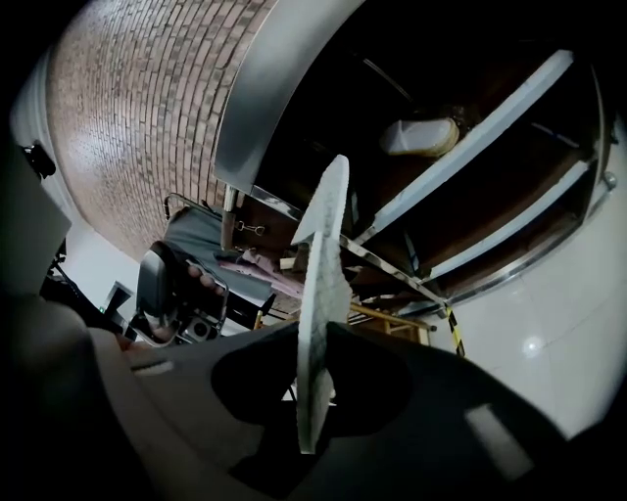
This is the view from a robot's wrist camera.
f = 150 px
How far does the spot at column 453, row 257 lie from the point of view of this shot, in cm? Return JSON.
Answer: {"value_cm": 35.4}
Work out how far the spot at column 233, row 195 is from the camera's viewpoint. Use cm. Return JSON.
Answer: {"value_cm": 25.5}
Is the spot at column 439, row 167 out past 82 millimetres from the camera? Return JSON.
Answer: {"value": true}
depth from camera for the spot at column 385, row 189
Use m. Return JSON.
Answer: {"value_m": 0.297}
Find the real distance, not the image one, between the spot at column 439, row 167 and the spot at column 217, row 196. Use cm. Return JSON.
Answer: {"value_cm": 98.9}
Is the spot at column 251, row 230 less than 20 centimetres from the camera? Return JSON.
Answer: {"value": false}
